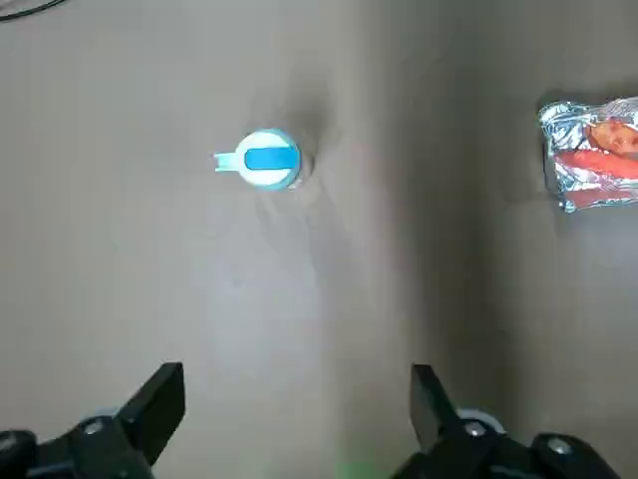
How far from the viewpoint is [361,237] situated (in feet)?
1.974

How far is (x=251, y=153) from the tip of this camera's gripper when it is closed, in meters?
0.308

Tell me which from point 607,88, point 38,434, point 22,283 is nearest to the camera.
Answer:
point 607,88

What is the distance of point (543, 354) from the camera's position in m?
0.631

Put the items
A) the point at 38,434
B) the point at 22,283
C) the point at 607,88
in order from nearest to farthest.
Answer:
the point at 607,88 < the point at 22,283 < the point at 38,434

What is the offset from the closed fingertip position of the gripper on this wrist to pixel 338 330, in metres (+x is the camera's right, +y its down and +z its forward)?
(0.037, 0.089, 0.474)

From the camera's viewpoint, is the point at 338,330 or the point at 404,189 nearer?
the point at 404,189

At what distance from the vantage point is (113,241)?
0.608 metres

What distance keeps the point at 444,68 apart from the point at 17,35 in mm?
616

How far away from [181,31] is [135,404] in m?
0.582

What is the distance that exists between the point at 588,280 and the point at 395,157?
36.7cm

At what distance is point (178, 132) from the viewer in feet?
1.890

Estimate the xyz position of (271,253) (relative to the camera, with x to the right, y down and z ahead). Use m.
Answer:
(-0.077, 0.014, 0.608)

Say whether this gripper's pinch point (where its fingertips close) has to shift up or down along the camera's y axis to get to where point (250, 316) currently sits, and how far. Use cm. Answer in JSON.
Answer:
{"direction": "down", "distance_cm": 6.6}

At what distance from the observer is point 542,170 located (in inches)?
22.90

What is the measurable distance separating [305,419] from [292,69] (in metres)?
0.563

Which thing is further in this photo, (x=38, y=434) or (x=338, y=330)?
(x=38, y=434)

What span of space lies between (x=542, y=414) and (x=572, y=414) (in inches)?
1.98

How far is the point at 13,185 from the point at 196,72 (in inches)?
13.27

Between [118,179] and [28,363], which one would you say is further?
[28,363]

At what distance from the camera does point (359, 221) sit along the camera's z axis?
59.7 centimetres

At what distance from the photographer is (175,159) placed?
1.915ft

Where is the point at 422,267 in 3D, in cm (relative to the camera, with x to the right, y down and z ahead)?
(16.0, 3.6, 60.9)

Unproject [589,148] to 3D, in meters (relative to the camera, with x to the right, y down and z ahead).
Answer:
(0.396, -0.143, 0.565)

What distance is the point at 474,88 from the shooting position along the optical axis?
56.0 centimetres

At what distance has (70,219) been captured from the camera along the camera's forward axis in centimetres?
60.2

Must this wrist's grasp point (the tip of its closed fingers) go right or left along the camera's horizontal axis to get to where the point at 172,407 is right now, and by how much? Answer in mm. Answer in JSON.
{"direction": "left", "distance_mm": 43}
